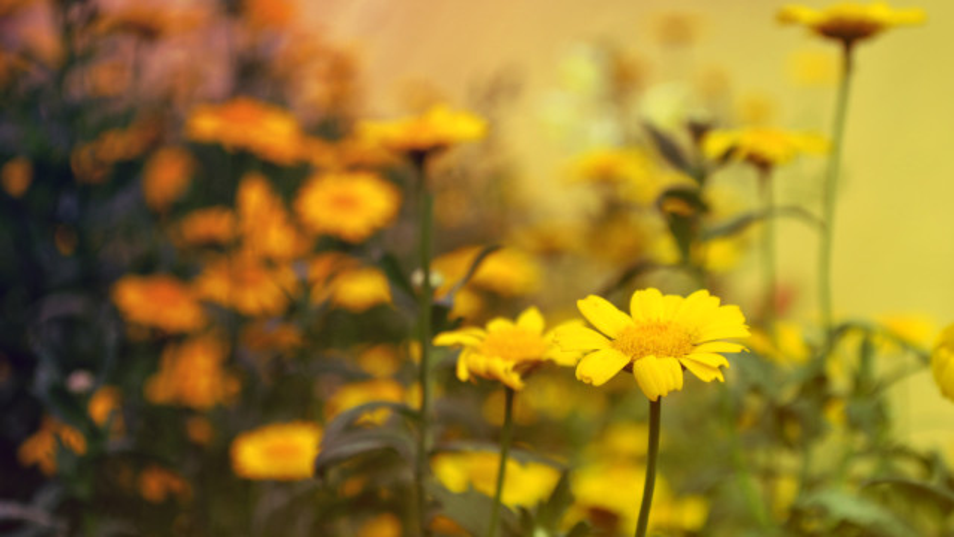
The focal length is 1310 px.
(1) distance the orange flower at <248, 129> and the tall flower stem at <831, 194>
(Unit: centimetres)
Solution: 26.1 centimetres.
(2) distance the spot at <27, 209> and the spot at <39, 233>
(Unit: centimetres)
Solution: 1.2 centimetres.
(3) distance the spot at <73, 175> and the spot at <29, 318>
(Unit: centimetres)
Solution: 7.0 centimetres.
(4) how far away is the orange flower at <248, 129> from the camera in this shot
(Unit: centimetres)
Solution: 57.4 centimetres.
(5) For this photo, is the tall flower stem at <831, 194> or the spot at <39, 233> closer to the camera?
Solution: The tall flower stem at <831, 194>.
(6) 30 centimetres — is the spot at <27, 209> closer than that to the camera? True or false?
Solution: False.
